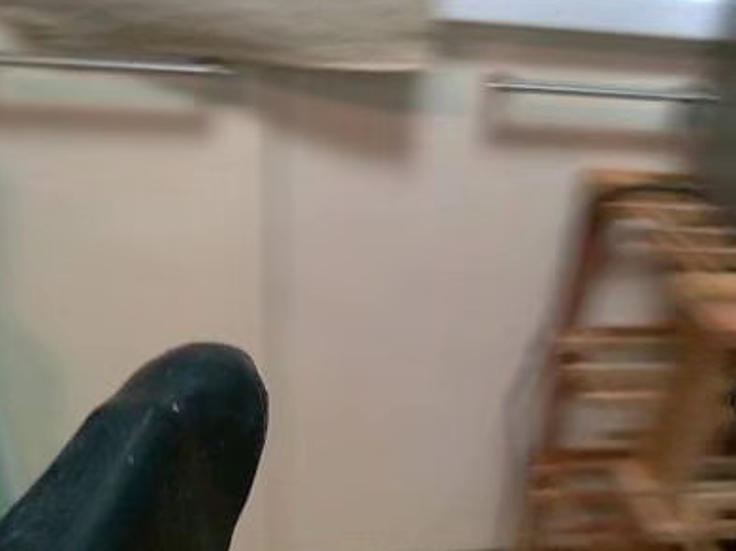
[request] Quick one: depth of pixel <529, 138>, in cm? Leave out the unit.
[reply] 70.2
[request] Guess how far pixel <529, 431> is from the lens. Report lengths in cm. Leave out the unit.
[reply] 89.1
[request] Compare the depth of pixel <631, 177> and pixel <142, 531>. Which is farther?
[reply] pixel <631, 177>
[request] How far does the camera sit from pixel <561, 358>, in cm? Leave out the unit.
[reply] 80.9
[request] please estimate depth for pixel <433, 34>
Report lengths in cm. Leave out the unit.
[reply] 62.7
